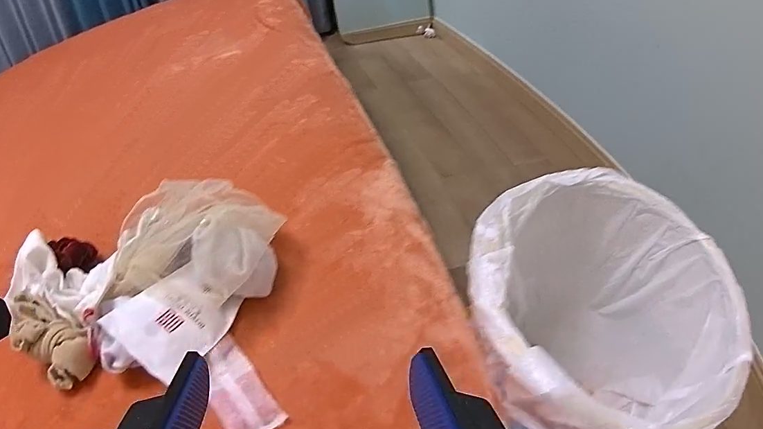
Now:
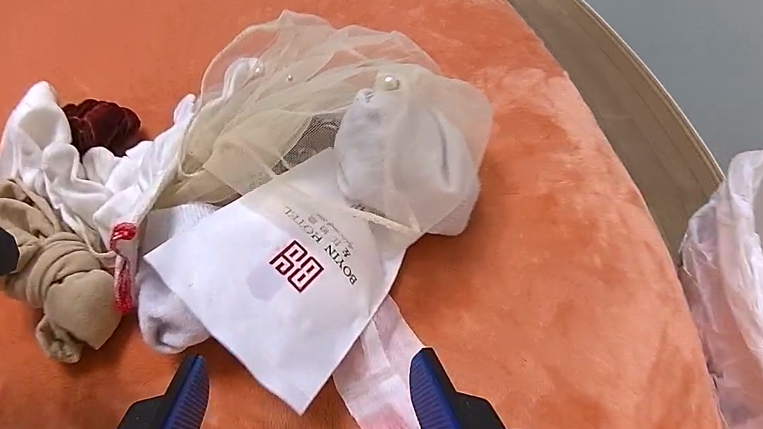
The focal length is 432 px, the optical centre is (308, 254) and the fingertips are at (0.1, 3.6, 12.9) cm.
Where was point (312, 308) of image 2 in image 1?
[177, 340]
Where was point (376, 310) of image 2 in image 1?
[218, 341]
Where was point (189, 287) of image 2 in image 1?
[119, 334]
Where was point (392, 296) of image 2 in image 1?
[230, 333]
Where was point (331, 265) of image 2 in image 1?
[189, 319]
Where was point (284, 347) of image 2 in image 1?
[162, 357]
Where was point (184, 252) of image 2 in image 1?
[115, 318]
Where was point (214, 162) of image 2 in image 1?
[129, 275]
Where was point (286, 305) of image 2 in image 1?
[162, 338]
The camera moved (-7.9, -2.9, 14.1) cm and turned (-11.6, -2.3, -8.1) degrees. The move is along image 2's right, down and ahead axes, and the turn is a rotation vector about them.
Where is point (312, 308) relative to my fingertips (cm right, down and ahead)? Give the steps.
In image 1: (177, 340)
Lens distortion: too large to triangulate
Depth ~ 13.6 cm
Right of the camera = (x - centre x) * depth / focal length = (312 - 308) * 13.6 / 432 = 0.1 cm
Down from the camera = (y - centre y) * depth / focal length = (308 - 254) * 13.6 / 432 = 1.7 cm
Offset = (right, down, depth) - fingertips = (0.1, 1.7, 13.6) - (0.1, 3.6, 12.9) = (0.0, -1.9, 0.7) cm
Between the fingers? maybe
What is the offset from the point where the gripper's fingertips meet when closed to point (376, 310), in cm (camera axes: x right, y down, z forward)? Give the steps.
In image 1: (218, 341)
Lens distortion: small
Without the rotation = (218, 341) rotated by (11.6, 2.3, 8.1) degrees = (232, 240)
Parallax in x = 232 - 376 = -144 px
Pixels from centre = 232 - 308 = -76 px
Depth = (focal length * move right - pixels from centre * move ahead) / parallax = (432 * (-7.9) - (-76) * 14.1) / (-144) = (-3412.8 - (-1071.6)) / (-144) = -2341.2 / (-144) = 16.3 cm
Right of the camera = (x - centre x) * depth / focal length = (376 - 308) * 16.3 / 432 = 2.6 cm
Down from the camera = (y - centre y) * depth / focal length = (310 - 254) * 16.3 / 432 = 2.1 cm
Offset = (right, down, depth) - fingertips = (2.6, 2.1, 16.3) - (0.1, 3.6, 12.9) = (2.5, -1.5, 3.4) cm
Between the fingers? no
